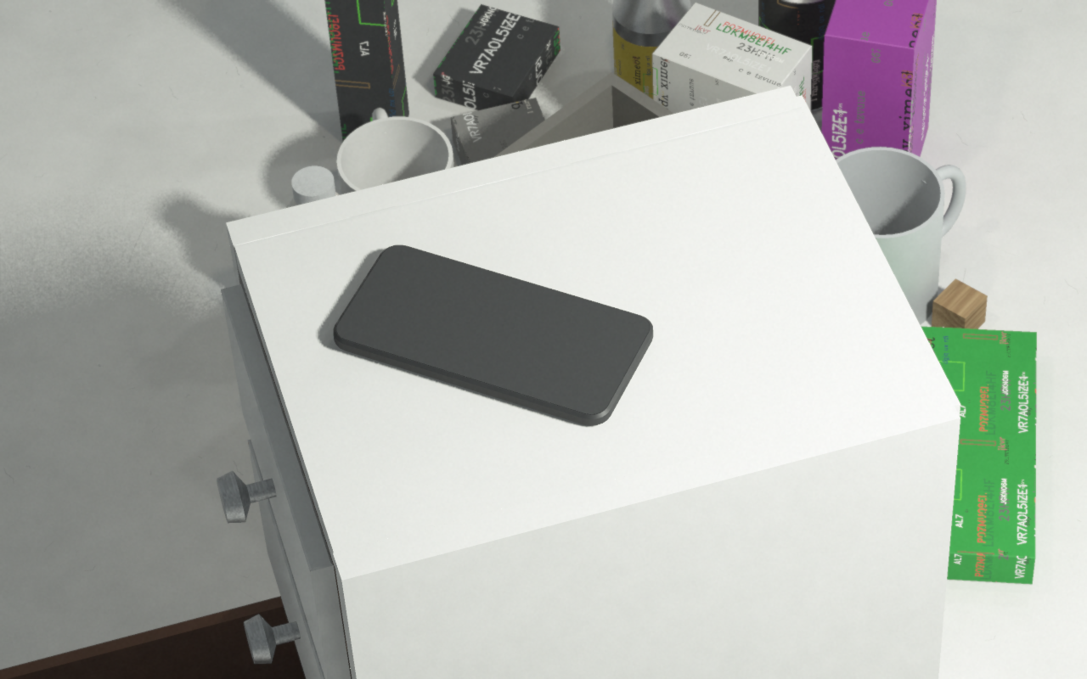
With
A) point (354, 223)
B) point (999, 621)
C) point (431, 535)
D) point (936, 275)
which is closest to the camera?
point (431, 535)

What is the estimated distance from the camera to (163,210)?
2.436m

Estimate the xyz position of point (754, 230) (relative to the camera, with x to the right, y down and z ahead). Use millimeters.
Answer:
(111, -57, 1681)

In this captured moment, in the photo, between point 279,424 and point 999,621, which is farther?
point 999,621

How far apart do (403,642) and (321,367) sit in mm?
149

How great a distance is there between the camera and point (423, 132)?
2374 millimetres

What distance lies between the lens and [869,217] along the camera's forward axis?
2349 mm

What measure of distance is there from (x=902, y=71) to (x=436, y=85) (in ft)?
1.295

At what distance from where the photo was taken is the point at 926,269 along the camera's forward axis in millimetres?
2283

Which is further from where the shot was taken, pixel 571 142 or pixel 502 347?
pixel 571 142

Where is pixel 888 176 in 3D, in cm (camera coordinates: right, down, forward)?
(25.0, -11.8, 231.6)

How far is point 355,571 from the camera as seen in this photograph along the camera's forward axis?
60.71 inches

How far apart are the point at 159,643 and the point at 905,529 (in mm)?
485

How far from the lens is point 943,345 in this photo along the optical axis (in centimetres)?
227.0

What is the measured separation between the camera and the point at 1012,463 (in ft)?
7.206

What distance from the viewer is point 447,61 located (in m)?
2.491

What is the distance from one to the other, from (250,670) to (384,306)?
370 millimetres
